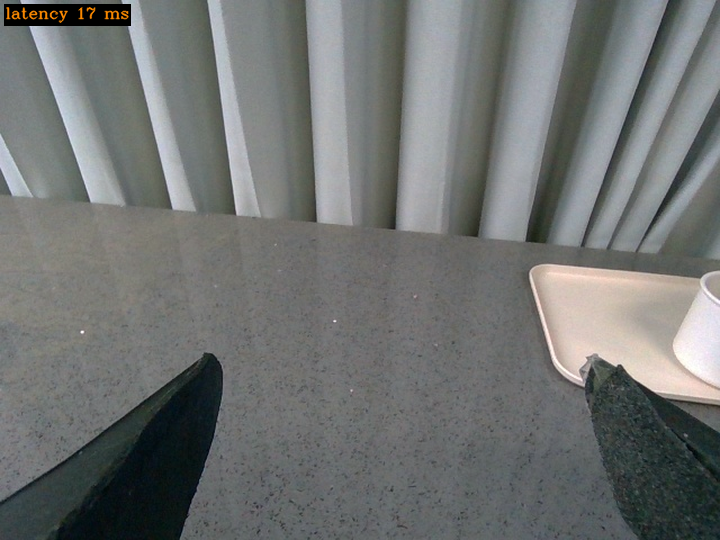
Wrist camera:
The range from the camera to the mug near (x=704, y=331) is 40.6 cm.
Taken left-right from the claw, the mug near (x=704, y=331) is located 30.8 cm right.
